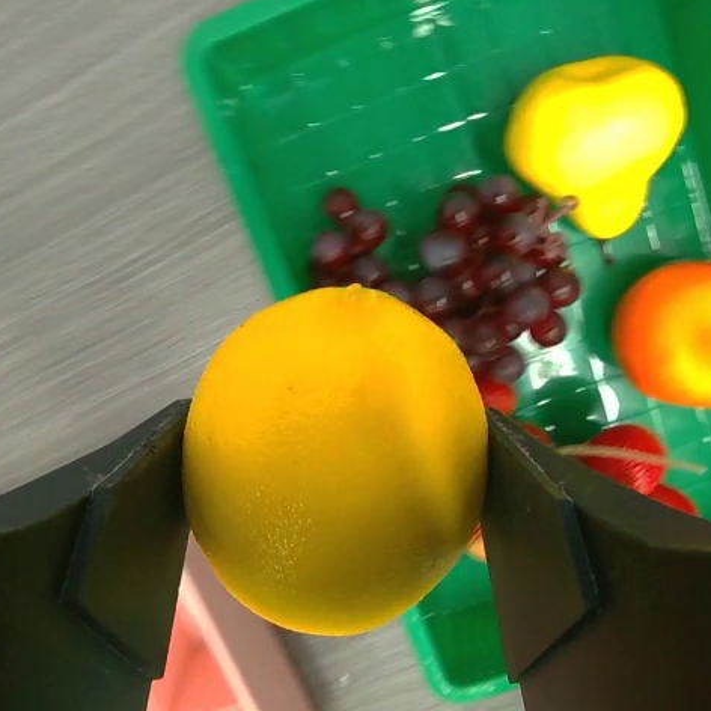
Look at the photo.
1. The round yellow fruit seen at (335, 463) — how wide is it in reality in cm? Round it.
Probably around 6 centimetres.
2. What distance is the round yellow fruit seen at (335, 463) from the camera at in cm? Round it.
The round yellow fruit seen at (335, 463) sits about 10 centimetres away.
